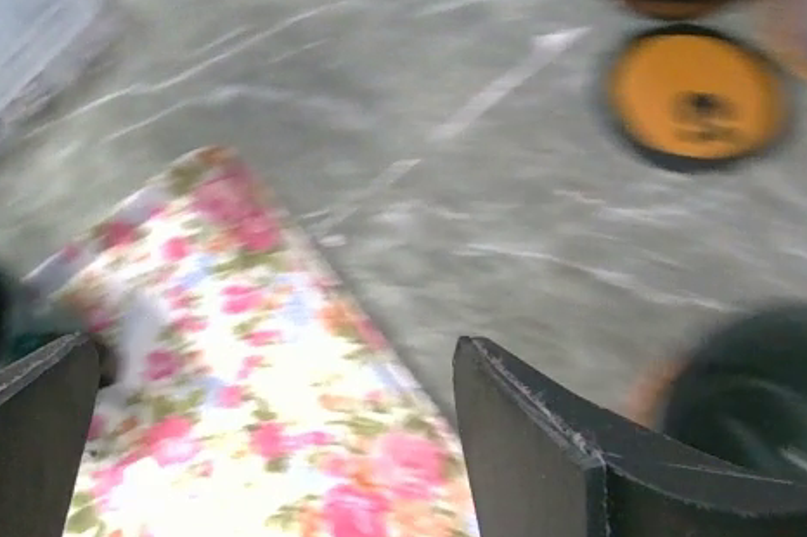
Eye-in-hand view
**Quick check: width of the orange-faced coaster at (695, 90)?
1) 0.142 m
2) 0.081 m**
2)

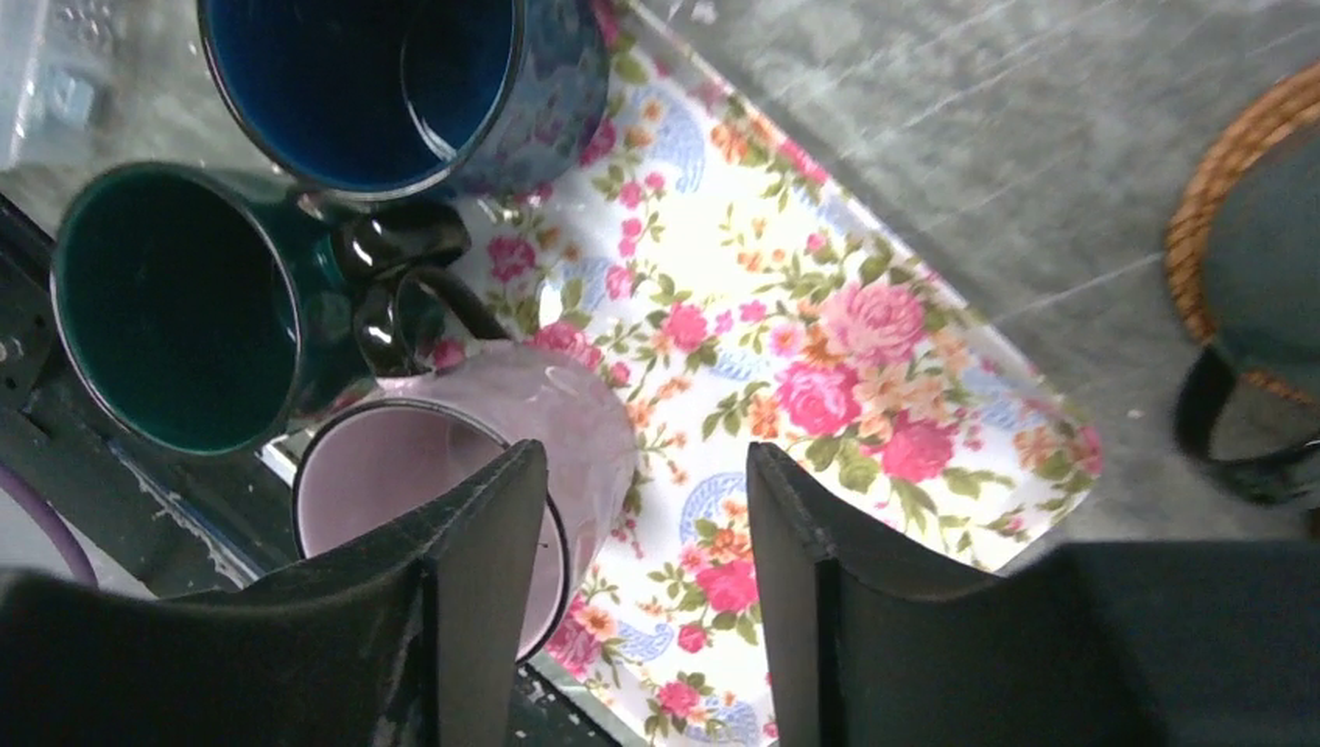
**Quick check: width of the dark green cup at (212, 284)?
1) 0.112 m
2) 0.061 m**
1)

